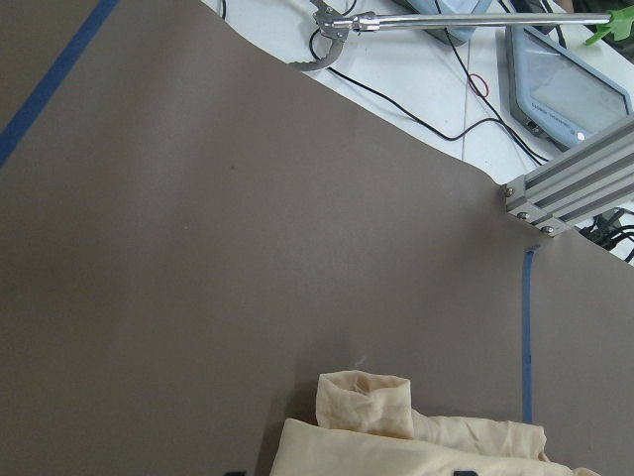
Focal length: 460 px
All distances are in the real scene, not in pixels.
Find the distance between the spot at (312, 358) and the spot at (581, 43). 0.981 m
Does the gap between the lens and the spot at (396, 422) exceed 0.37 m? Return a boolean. false
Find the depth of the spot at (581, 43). 0.948 m
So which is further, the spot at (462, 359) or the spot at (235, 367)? the spot at (462, 359)
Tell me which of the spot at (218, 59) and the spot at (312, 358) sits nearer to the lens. the spot at (312, 358)
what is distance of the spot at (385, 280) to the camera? 0.344 m
